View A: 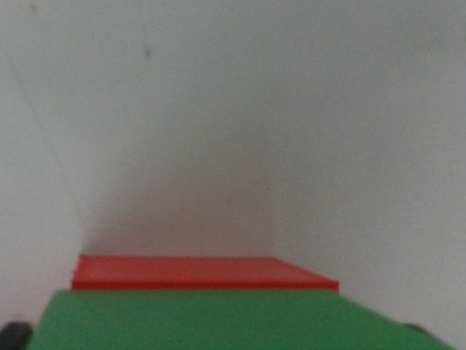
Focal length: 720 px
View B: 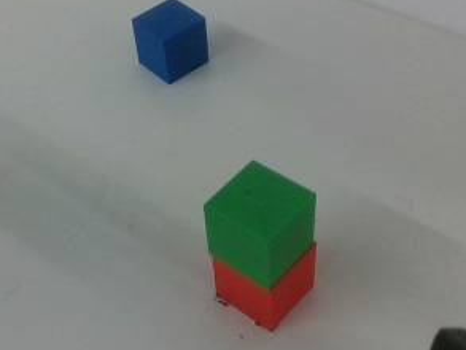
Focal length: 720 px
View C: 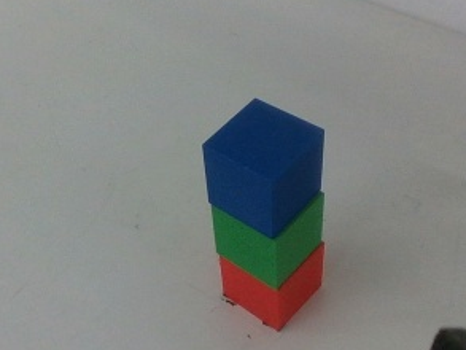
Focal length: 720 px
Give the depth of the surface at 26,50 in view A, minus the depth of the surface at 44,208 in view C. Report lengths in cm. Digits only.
-40.5

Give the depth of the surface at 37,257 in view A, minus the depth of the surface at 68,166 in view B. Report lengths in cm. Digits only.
-44.4

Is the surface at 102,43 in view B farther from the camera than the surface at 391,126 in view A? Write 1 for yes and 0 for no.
1

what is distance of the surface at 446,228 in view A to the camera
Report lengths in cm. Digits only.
19.2

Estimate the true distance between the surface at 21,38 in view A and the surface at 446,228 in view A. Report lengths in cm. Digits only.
11.7

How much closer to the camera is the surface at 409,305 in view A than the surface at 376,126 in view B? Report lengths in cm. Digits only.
44.7

